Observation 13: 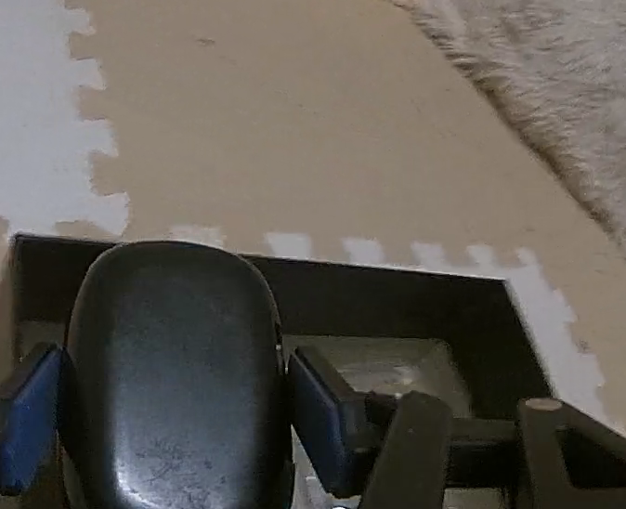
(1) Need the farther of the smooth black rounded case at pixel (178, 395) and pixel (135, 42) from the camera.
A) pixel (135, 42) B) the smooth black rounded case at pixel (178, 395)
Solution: A) pixel (135, 42)
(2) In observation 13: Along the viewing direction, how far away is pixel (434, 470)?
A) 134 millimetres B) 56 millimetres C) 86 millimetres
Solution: C) 86 millimetres
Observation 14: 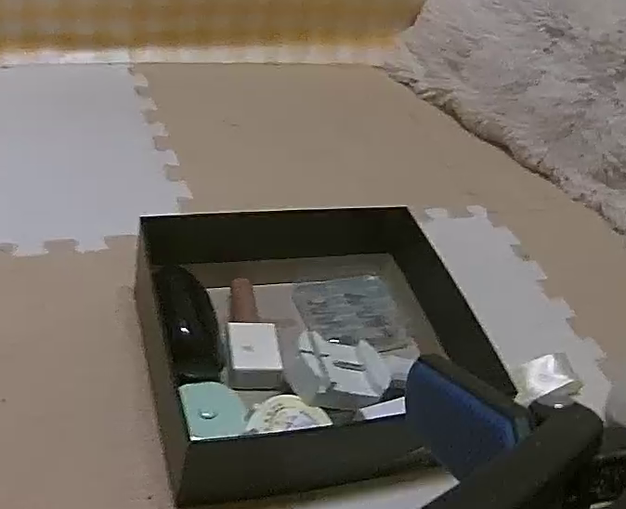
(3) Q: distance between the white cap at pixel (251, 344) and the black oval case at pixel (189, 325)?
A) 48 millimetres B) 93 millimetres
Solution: A) 48 millimetres
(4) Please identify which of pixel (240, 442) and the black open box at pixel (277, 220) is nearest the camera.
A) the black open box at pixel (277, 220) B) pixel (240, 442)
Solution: B) pixel (240, 442)
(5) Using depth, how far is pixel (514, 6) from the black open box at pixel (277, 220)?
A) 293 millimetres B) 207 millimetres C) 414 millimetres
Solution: C) 414 millimetres
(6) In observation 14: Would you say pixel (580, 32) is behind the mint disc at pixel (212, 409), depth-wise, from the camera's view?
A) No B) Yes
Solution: B) Yes
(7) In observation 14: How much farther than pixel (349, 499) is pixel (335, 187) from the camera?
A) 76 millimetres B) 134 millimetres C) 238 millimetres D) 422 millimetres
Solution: C) 238 millimetres
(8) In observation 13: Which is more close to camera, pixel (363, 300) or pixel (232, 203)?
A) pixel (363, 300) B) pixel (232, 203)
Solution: A) pixel (363, 300)
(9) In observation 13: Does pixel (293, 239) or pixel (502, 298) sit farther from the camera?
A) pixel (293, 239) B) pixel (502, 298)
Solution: A) pixel (293, 239)
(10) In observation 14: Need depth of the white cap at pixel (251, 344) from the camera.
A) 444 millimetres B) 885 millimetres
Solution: A) 444 millimetres
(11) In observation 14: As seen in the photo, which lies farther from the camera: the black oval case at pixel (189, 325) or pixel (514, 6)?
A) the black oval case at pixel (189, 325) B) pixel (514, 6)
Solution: B) pixel (514, 6)
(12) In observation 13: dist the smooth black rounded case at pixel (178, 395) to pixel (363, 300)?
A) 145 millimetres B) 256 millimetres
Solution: A) 145 millimetres
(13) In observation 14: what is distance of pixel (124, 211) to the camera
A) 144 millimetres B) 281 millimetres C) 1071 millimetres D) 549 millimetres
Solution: D) 549 millimetres
